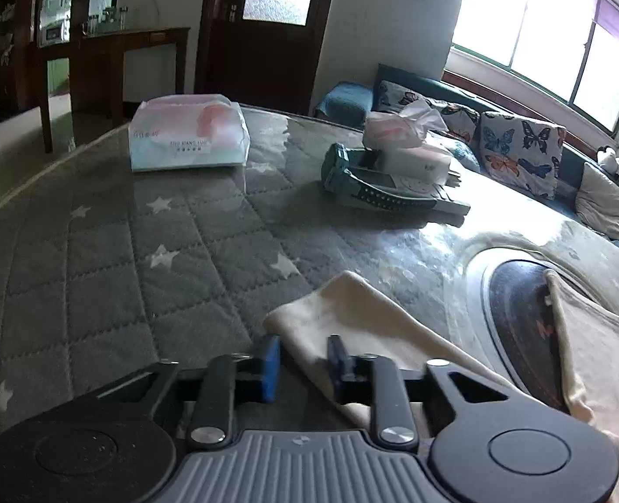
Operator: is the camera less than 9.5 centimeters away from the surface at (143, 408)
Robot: yes
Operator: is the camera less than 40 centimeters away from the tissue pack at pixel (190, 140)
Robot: yes
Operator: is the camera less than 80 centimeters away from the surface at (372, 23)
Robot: no
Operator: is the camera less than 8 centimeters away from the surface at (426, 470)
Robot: yes
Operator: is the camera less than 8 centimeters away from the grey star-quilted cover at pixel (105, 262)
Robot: no
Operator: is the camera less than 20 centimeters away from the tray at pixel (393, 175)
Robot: no
